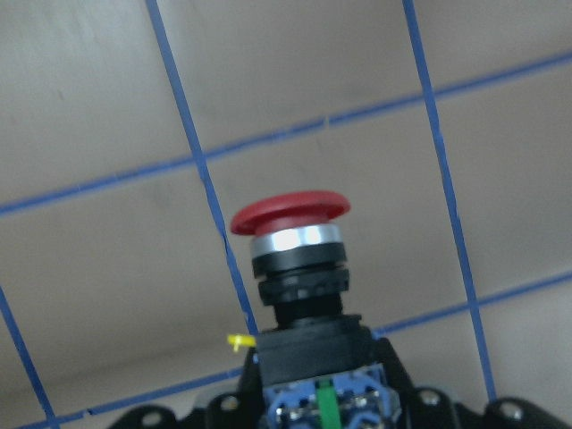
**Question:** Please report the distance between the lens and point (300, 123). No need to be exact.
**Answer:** 41 centimetres

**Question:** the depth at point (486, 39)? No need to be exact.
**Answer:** 40 centimetres

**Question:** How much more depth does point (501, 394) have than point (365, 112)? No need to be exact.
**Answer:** 6 centimetres

